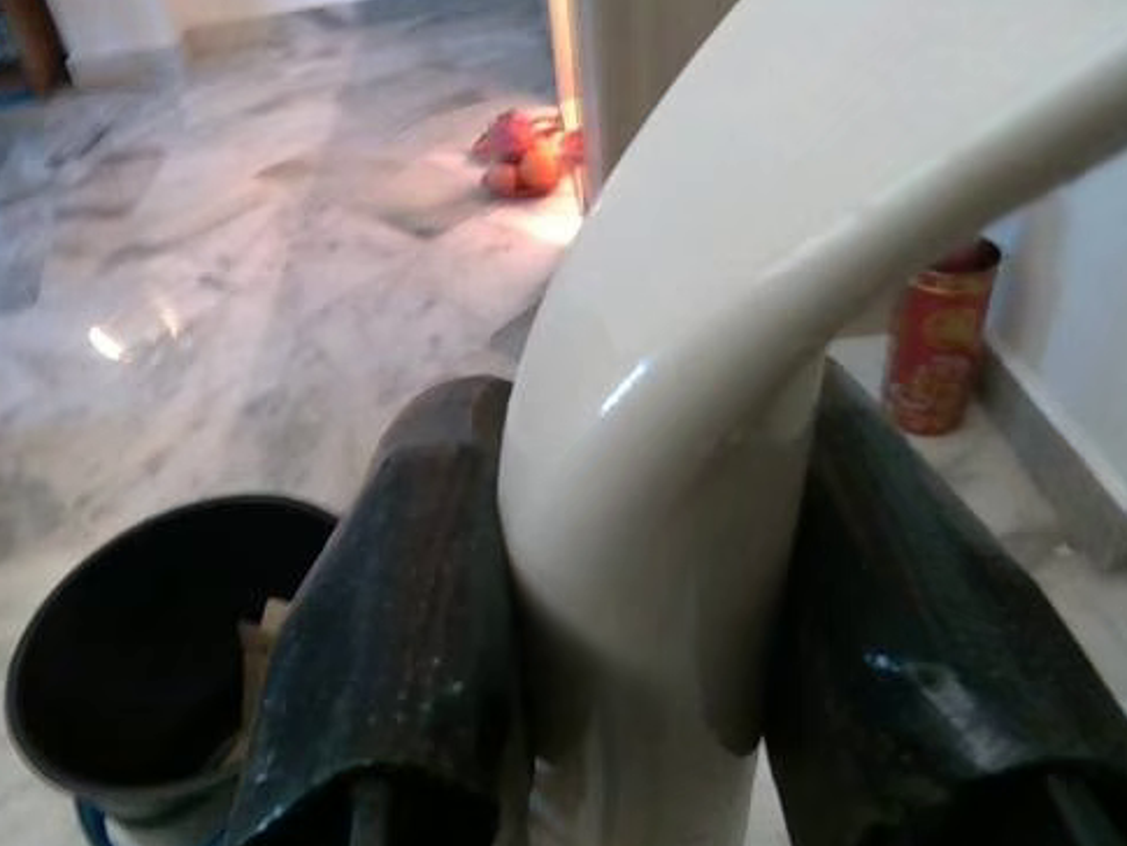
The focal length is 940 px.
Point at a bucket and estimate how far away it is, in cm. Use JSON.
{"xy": [161, 584], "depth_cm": 85.0}
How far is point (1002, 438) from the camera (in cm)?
112.9
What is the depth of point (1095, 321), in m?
0.948
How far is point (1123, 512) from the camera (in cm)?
92.2
